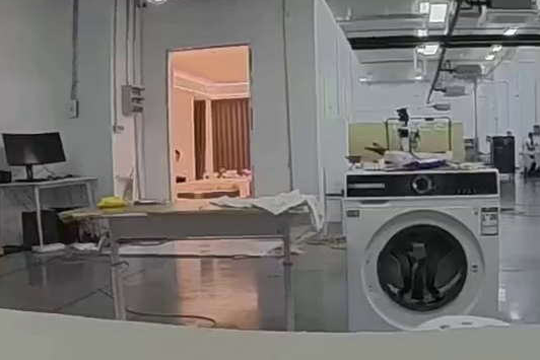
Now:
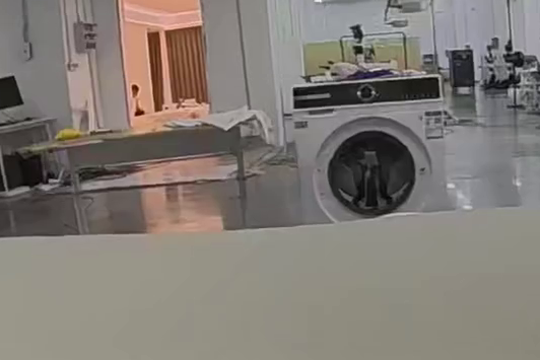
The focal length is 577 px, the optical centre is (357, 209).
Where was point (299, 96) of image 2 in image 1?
[352, 185]
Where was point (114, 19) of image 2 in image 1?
[162, 85]
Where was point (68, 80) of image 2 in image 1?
[112, 142]
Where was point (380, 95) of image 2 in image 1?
[434, 188]
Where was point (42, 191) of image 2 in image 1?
[77, 249]
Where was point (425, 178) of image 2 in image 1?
[477, 276]
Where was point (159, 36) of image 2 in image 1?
[206, 104]
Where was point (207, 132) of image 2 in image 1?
[255, 215]
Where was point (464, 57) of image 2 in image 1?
[505, 143]
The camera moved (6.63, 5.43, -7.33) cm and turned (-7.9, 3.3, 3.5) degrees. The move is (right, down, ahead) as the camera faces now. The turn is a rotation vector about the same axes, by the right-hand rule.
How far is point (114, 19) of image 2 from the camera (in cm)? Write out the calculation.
Same point in image 1: (162, 85)
Lens distortion: too large to triangulate
Estimated depth: about 680.9 cm
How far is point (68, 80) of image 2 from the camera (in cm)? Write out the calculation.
Same point in image 1: (112, 142)
Lens distortion: too large to triangulate
Estimated depth: about 632.7 cm
